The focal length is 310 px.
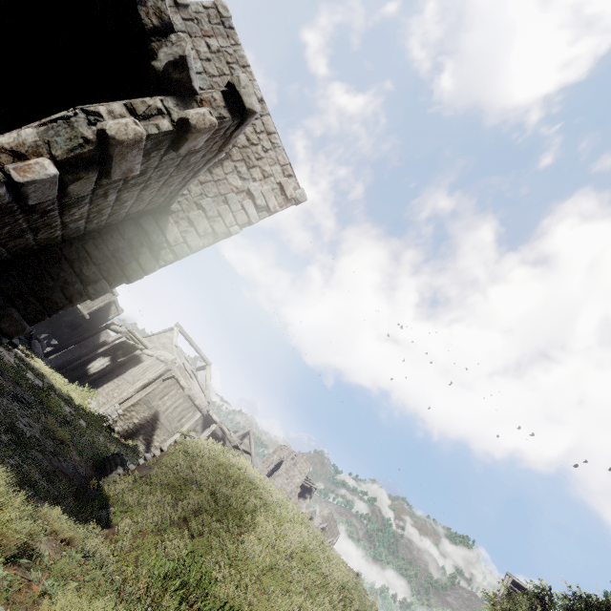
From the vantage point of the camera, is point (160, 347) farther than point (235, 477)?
Yes

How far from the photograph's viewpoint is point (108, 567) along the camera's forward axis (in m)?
4.32

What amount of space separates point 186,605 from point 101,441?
12734 mm

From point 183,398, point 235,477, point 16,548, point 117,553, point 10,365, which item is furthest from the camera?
point 183,398

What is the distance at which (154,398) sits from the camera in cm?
2089

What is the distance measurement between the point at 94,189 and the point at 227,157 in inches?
221

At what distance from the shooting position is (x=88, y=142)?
119 inches

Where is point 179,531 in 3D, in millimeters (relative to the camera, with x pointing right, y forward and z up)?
(-2488, 6008, -4440)

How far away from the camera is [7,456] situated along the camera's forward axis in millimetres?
6223

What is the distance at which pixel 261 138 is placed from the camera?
381 inches

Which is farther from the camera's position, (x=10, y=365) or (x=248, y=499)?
(x=10, y=365)

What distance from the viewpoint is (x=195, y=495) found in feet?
23.1

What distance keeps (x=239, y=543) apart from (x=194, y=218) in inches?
298

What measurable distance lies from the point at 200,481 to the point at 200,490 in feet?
1.03

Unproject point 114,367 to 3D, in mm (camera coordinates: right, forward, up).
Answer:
(-14440, 23047, -4645)

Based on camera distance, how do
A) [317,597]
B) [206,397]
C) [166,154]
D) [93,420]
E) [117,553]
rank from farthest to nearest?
[206,397]
[93,420]
[317,597]
[117,553]
[166,154]

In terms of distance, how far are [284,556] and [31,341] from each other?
20371 millimetres

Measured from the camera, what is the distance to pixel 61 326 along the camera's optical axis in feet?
91.2

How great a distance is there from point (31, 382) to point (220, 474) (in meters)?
9.60

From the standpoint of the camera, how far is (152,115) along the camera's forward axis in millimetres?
3350

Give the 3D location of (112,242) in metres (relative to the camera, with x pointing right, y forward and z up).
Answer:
(-4.55, 7.20, 1.50)

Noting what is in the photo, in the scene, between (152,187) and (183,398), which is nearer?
(152,187)

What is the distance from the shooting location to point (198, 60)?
334 inches
